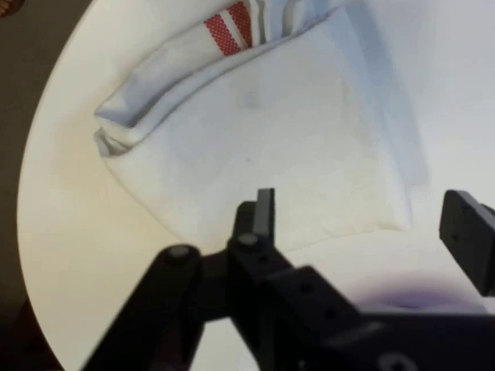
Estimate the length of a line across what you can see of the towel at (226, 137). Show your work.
True size ≈ 18.4 cm
Edge pixels: (113, 174), (371, 92)
Apparent size = √((371 − 113)² + (174 − 92)²) = 271 px
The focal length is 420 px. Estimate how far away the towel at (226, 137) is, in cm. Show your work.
Depth = focal length × true size / apparent size = 420 × 18.4 / 271 = 28.5 cm
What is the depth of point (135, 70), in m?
0.275
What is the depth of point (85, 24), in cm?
26.2
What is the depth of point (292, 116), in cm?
28.2
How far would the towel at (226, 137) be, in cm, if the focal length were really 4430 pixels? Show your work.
Depth = focal length × true size / apparent size = 4430 × 18.4 / 271 = 300.8 cm
